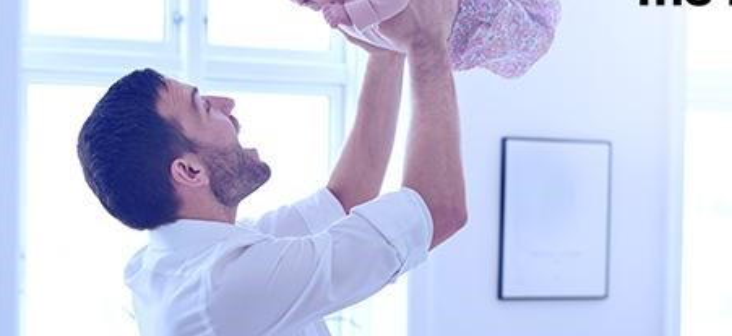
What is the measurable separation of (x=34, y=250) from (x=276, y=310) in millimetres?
2089

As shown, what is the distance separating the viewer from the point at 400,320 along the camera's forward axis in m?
3.35

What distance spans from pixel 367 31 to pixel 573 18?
206cm

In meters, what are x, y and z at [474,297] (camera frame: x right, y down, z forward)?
(0.36, 0.43, 3.44)

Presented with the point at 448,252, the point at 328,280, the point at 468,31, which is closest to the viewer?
the point at 328,280

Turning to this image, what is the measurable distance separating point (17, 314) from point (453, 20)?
1804 millimetres

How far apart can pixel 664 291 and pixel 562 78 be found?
0.85m

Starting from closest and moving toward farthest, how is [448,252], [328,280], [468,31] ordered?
[328,280] → [468,31] → [448,252]

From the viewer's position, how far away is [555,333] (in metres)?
3.57

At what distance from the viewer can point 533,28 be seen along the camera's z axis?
6.46 ft

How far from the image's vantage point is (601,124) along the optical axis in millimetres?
3644

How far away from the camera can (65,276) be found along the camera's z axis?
10.8 feet

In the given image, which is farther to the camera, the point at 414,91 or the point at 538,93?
the point at 538,93

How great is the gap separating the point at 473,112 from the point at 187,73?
3.08 ft

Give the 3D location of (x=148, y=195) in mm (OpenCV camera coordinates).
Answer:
(-321, 41, 1532)

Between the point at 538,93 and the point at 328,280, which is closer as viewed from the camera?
the point at 328,280

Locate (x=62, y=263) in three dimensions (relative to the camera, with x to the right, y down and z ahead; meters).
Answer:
(-0.96, 0.30, 3.28)

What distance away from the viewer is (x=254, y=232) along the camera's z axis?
1549mm

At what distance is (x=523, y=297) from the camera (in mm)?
3498

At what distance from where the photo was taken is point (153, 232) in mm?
1598

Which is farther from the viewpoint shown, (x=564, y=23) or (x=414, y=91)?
(x=564, y=23)

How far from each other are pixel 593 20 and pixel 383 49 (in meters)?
1.99

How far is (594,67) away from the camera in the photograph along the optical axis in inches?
143
